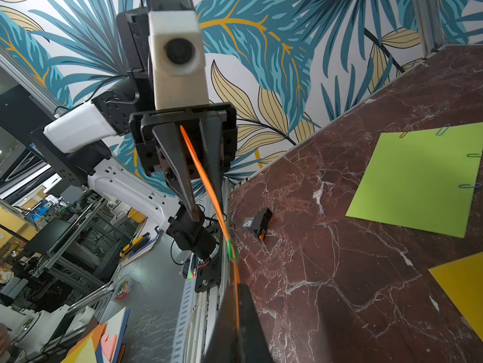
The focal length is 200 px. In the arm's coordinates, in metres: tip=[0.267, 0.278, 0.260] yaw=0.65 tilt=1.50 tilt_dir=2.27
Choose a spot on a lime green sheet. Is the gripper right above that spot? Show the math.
Lime green sheet: at (420, 179)
Spot straight below the gripper: below the picture
Offset right in the picture ~ 0.209 m
Offset up in the picture ~ 0.233 m
Picture right, in the arm's axes = (cos(yaw), sin(yaw)) = (cos(0.65), sin(0.65)) = (0.796, 0.605)
Picture up, in the arm's axes = (-sin(yaw), cos(yaw)) = (-0.605, 0.796)
Move = offset right * picture right + offset up * picture up = 0.209 * (0.796, 0.605) + 0.233 * (-0.605, 0.796) = (0.025, 0.312) m
Target = tip + move = (0.267, 0.278) + (0.025, 0.312) = (0.292, 0.590) m
Distance to move = sqrt(0.025**2 + 0.312**2) = 0.313 m
Lined up (within 0.02 m)? 0.313 >= 0.02, so no
